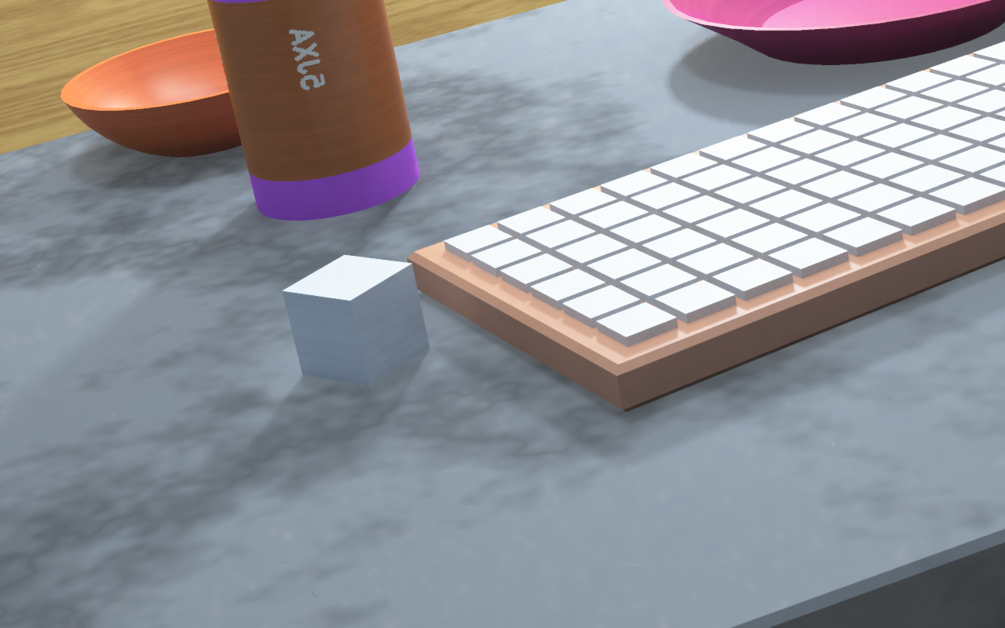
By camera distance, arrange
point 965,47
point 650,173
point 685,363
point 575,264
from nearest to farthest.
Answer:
point 685,363 < point 575,264 < point 650,173 < point 965,47

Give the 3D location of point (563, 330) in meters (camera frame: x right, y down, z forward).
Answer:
(0.017, 0.004, 0.583)

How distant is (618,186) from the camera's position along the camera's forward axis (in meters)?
0.67

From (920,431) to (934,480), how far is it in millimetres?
26

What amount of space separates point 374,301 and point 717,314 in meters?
0.10

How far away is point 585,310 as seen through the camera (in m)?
0.58

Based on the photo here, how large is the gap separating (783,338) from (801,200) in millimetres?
71

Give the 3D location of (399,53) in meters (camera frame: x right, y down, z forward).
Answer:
(-0.046, -0.116, 0.940)

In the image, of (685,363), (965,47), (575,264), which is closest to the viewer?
(685,363)

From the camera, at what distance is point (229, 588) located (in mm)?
510

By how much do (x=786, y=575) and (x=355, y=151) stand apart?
0.32 m

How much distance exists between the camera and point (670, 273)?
59.9 cm

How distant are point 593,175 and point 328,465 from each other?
21.3 cm

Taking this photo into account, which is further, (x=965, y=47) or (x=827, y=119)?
(x=965, y=47)

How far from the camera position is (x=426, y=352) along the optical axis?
2.040ft

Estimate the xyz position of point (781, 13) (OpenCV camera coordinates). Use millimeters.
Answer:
(115, -124, 873)

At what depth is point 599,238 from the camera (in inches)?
24.99

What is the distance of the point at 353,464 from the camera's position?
1.842 feet

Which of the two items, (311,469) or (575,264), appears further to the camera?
(575,264)

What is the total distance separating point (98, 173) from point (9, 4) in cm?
39.2

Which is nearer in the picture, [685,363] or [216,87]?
[685,363]

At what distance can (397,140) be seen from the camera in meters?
0.76

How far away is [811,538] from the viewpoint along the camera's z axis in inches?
18.97
